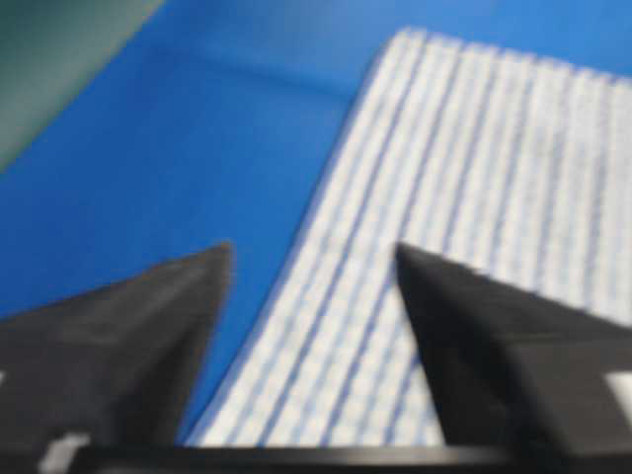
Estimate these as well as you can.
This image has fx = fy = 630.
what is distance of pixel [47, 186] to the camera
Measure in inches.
Depth: 15 in.
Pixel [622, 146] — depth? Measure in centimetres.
Around 41 cm.
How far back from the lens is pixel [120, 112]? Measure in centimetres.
About 42 cm.
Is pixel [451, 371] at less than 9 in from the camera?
Yep.
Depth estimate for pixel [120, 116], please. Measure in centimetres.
The camera is 42 cm from pixel [120, 116].
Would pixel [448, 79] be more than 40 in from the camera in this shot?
Nope.
